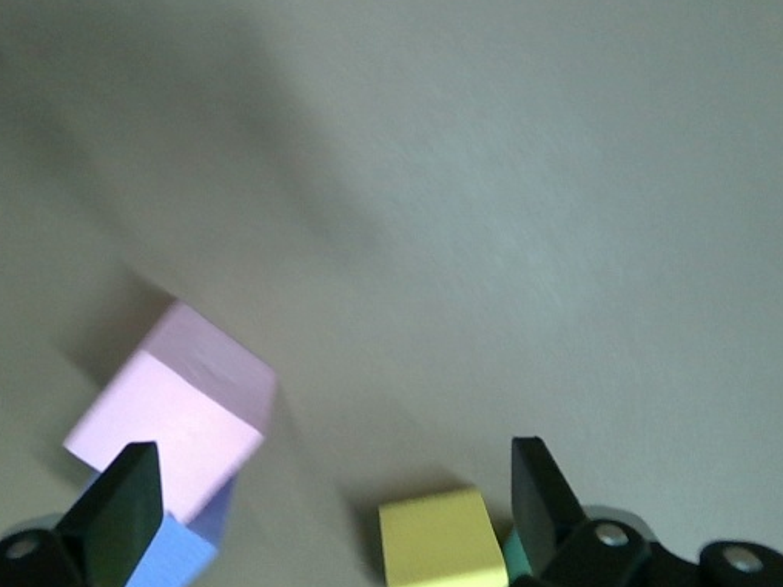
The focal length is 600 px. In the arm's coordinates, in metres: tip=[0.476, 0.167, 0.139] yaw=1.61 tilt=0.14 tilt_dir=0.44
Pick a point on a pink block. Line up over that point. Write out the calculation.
Pink block: at (173, 412)
Spot straight below the gripper: (336, 277)
Gap right in the image: about -0.069 m
Gap up in the image: about -0.035 m
Image right, in the arm's axes = (cos(yaw), sin(yaw)) = (cos(1.61), sin(1.61)) = (-0.039, 0.999)
Image up, in the arm's axes = (-sin(yaw), cos(yaw)) = (-0.999, -0.039)
Move = gap right * image right + gap up * image up = -0.069 * (-0.039, 0.999) + (-0.035) * (-0.999, -0.039) = (0.038, -0.068) m
Goal = tip + move = (0.476, 0.167) + (0.038, -0.068) = (0.514, 0.099) m
Distance to move = sqrt(0.038^2 + (-0.068)^2) = 0.078 m
Already lined up (within 0.02 m)? 0.078 >= 0.02, so no
